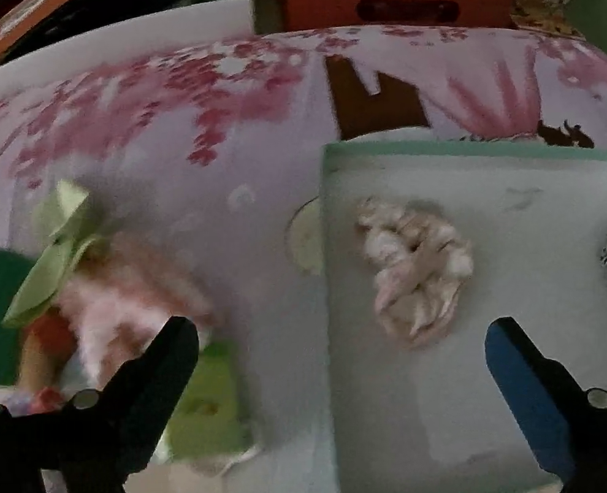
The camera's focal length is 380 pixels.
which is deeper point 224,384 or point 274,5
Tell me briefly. Probably point 274,5.
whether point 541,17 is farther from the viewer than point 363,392 yes
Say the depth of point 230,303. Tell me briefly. It's 230 millimetres away.
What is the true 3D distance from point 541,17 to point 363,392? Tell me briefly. The distance is about 636 millimetres.
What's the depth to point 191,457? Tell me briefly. The camera is 161 millimetres from point 191,457.
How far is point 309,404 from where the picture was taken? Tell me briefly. 202 millimetres.
